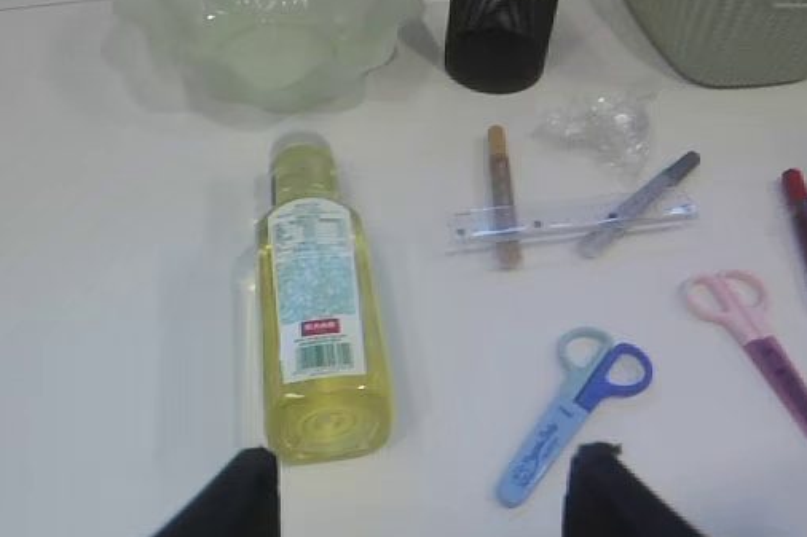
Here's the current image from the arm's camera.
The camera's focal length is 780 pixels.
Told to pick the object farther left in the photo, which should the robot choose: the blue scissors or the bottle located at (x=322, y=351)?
the bottle
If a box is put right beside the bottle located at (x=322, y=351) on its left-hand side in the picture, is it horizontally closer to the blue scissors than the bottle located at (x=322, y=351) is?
no
